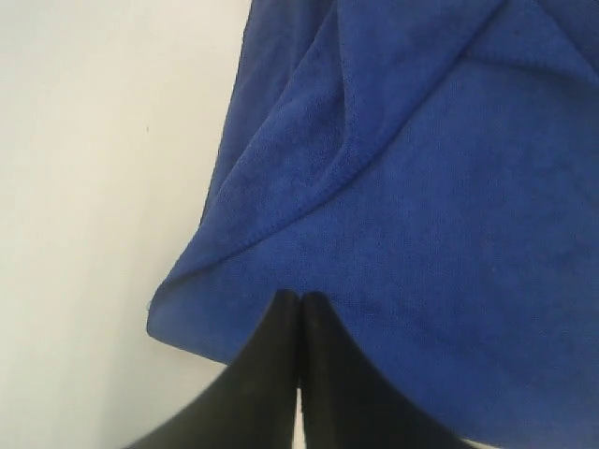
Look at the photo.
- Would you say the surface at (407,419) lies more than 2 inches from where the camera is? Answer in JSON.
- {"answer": true}
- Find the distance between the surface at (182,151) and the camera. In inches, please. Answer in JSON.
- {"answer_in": 14.8}
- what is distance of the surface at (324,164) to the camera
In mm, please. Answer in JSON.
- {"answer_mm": 295}
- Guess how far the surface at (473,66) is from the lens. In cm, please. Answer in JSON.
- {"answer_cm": 26.7}
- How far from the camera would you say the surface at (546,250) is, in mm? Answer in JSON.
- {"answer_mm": 230}
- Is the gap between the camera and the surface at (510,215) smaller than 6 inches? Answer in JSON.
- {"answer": false}
